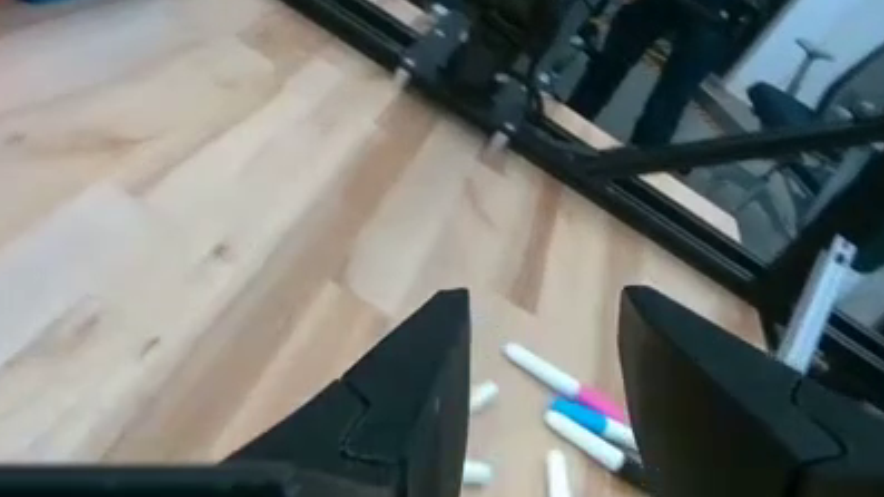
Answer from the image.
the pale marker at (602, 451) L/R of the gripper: Right
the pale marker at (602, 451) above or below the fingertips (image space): Below
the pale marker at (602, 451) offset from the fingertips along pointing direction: 10.0 inches
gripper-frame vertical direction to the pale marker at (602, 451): Down
